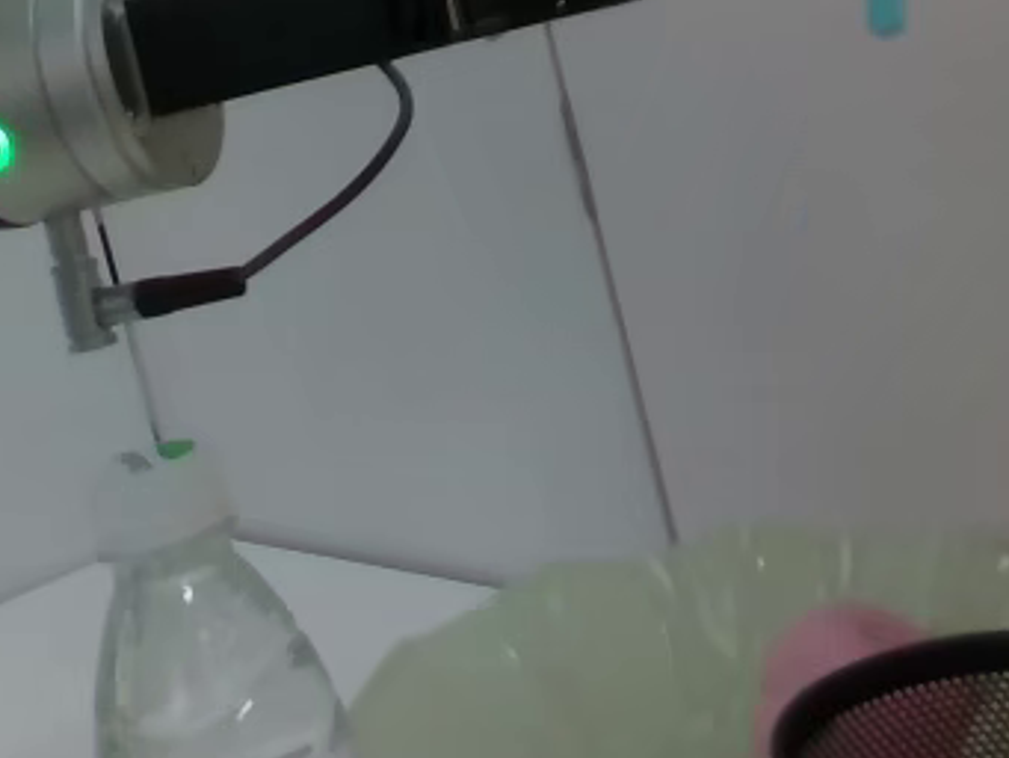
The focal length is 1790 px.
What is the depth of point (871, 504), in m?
0.623
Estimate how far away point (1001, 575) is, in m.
0.584
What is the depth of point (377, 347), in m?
0.843
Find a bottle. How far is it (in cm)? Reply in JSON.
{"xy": [214, 720], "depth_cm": 39.9}
